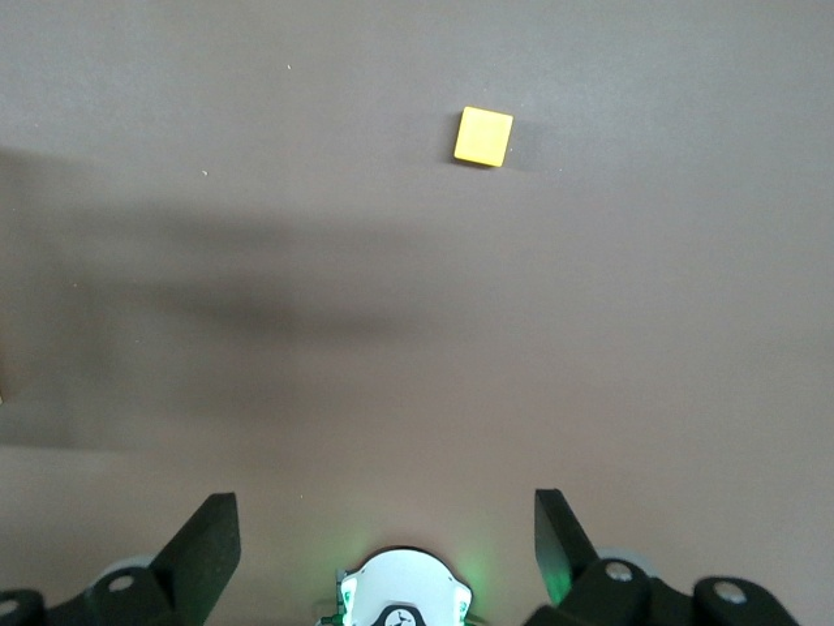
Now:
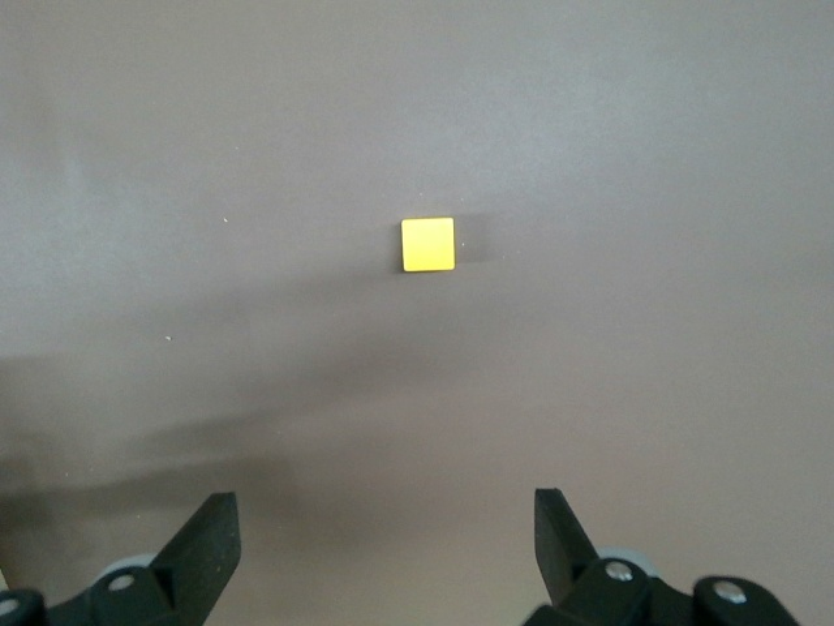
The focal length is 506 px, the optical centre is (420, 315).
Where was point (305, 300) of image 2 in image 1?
[348, 167]
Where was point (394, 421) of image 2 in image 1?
[402, 304]
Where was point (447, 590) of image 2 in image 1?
[410, 471]
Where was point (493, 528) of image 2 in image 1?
[467, 424]
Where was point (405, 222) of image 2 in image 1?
[468, 109]
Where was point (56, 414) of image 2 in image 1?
[76, 222]
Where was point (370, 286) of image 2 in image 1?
[413, 168]
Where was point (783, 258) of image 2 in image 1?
[796, 236]
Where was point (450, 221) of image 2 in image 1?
[510, 118]
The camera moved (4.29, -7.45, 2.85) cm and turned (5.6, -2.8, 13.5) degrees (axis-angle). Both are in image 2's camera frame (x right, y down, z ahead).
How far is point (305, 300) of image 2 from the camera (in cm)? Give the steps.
Match in image 1: (348, 167)
Lens distortion: small
Corrected for the turn = (348, 167) rotated by (-5.6, 2.8, -13.5) degrees = (348, 237)
Parallax in y = 237 - 300 = -63 px
Pixels from centre = 237 - 315 = -78 px
Depth = (focal length * move down - pixels from centre * move ahead) / parallax = (506 * (-7.45) - (-78) * 2.85) / (-63) = (-3769.7 - (-222.3)) / (-63) = -3547.4 / (-63) = 56.3 cm
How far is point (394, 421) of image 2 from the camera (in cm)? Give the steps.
Match in image 1: (402, 304)
Lens distortion: small
Corrected for the turn = (402, 304) rotated by (-5.6, 2.8, -13.5) degrees = (430, 355)
Parallax in y = 355 - 421 = -66 px
Pixels from centre = 355 - 315 = 40 px
Depth = (focal length * move down - pixels from centre * move ahead) / parallax = (506 * (-7.45) - 40 * 2.85) / (-66) = (-3769.7 - 114) / (-66) = -3883.7 / (-66) = 58.8 cm
